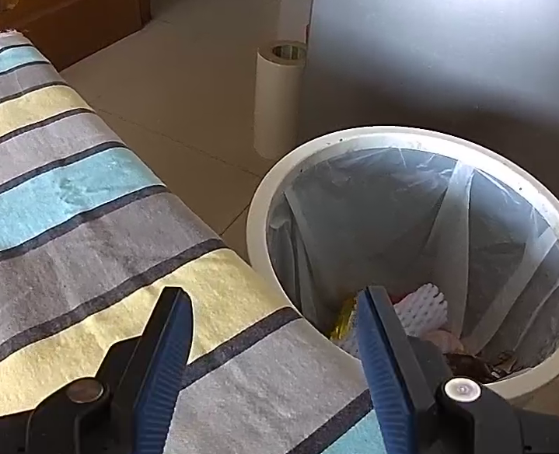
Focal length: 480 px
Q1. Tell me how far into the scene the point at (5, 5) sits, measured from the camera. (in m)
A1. Maybe 1.045 m.

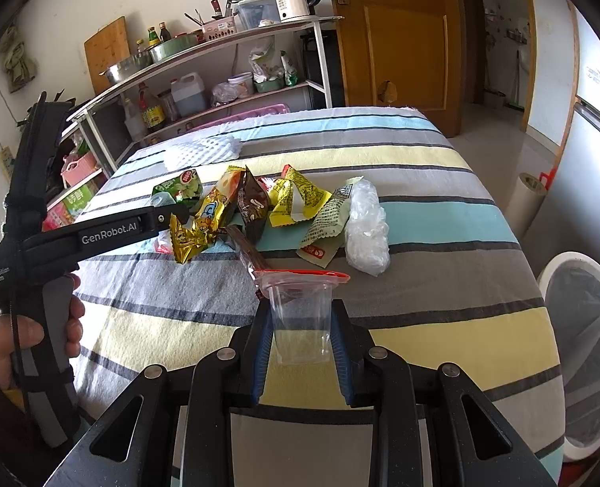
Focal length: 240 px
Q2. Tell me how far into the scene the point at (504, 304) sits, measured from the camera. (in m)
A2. Maybe 0.110 m.

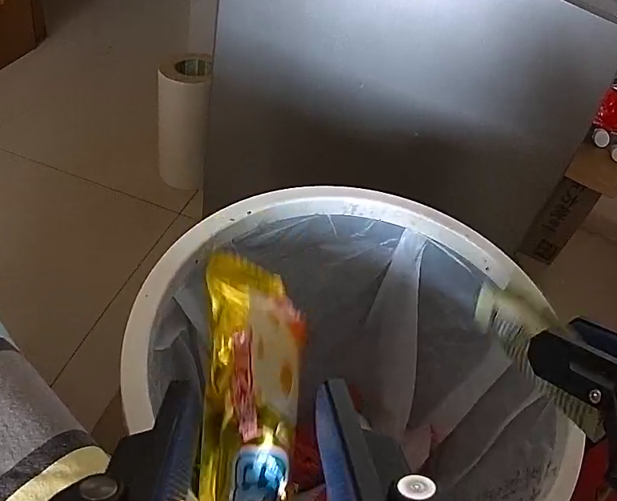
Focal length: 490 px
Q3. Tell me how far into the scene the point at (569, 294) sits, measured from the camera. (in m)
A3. Maybe 0.976 m.

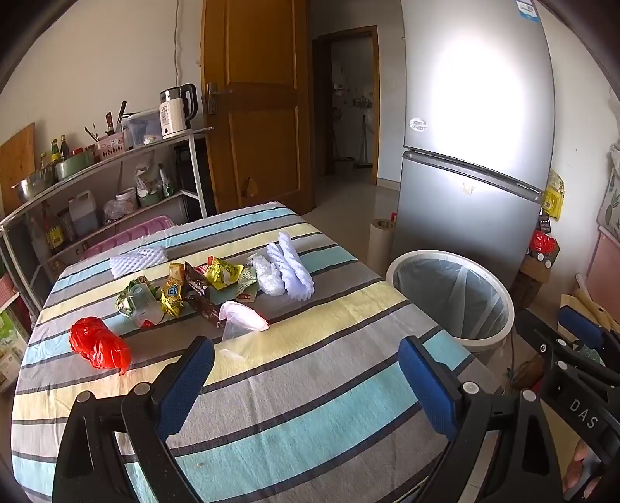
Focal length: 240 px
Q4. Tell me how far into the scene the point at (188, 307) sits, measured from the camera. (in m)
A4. Maybe 0.264 m.

